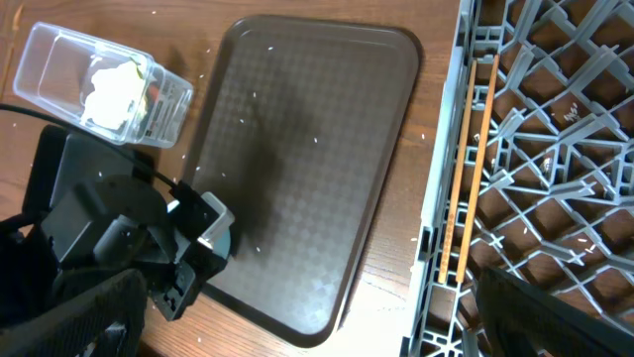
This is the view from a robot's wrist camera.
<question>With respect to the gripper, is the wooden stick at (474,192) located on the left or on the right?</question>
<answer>right</answer>
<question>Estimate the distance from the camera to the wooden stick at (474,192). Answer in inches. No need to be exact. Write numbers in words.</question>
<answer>thirteen inches</answer>
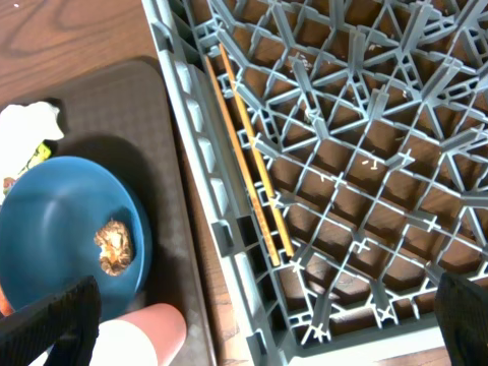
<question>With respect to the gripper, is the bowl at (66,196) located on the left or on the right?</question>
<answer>left</answer>
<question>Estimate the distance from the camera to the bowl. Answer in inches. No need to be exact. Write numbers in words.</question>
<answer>sixteen inches</answer>
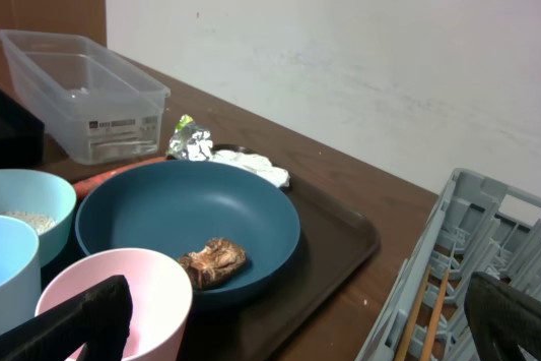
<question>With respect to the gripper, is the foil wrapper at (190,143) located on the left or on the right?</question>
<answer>left</answer>
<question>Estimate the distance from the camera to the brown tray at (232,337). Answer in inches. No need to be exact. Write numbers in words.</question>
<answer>ten inches</answer>
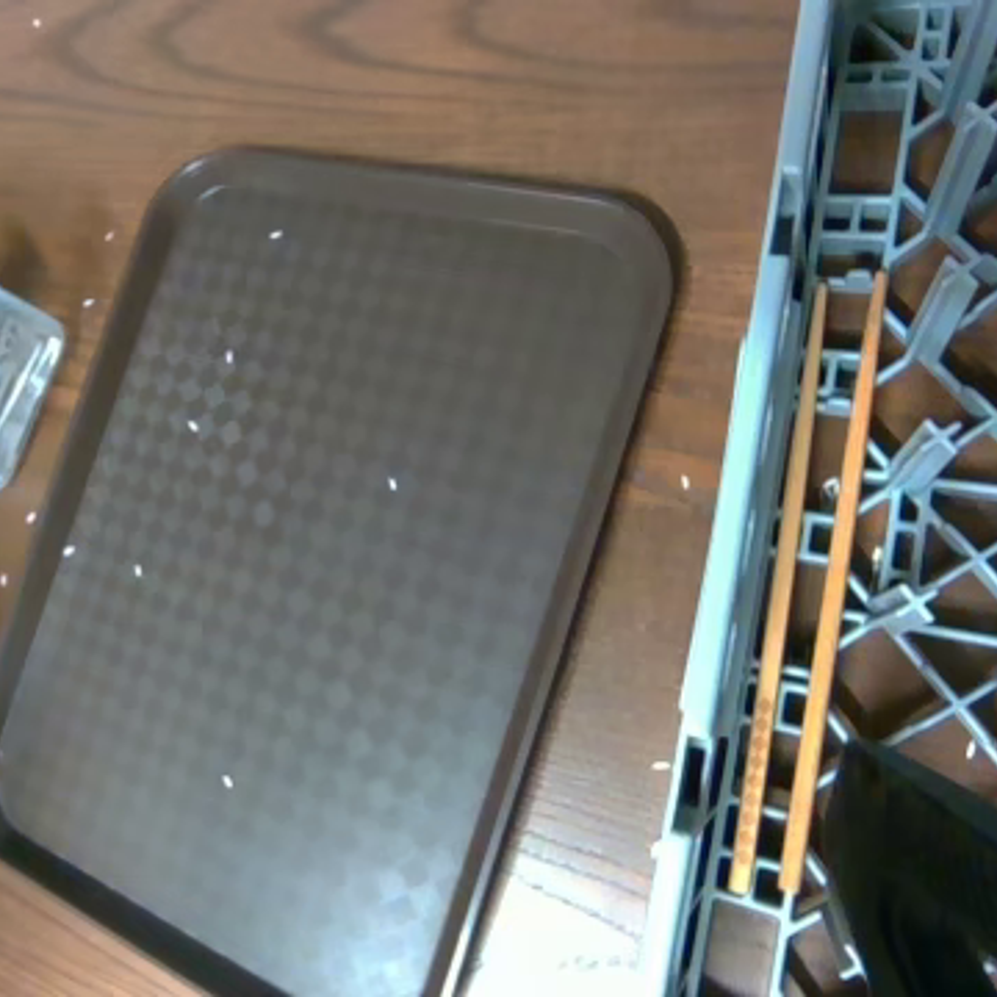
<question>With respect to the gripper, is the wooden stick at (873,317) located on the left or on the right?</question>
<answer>right</answer>
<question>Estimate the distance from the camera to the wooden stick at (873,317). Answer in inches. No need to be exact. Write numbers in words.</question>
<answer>fourteen inches</answer>
